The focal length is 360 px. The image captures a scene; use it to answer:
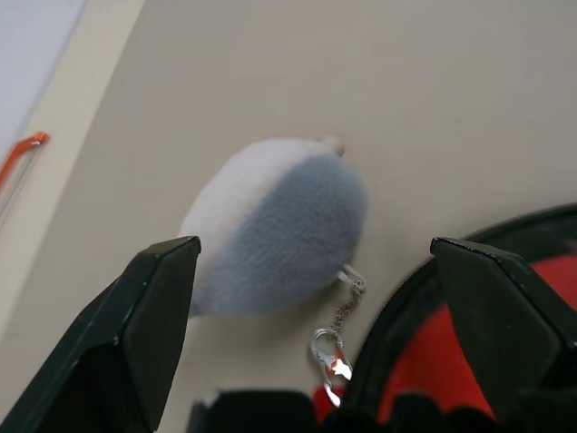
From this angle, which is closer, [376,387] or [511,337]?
[511,337]

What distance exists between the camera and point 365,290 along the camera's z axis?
145mm

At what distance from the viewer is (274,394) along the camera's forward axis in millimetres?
55

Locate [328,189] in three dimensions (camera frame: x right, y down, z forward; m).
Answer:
(0.015, -0.010, 0.129)

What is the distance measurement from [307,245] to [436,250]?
45mm

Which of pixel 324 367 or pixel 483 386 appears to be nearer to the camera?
pixel 483 386

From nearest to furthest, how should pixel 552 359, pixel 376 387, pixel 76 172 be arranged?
pixel 552 359, pixel 376 387, pixel 76 172

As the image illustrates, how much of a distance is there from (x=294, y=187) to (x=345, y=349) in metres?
0.07

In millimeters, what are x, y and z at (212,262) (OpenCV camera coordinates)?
(-26, 16, 121)

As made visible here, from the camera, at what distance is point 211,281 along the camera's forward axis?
0.401 feet

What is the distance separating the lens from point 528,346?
0.06 m

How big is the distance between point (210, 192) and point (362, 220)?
0.06 m

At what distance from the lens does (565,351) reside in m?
0.06

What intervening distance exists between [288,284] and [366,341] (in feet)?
0.12

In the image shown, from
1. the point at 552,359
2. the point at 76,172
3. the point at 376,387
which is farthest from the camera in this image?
the point at 76,172

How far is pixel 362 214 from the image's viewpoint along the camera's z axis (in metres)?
0.14

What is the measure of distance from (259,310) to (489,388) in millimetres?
77

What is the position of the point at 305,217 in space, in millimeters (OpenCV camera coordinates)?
(6, 0, 127)

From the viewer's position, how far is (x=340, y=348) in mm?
140

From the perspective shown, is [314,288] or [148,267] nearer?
[148,267]

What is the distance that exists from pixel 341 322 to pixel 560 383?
0.09m

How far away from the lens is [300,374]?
0.472 feet

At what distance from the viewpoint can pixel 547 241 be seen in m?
0.12
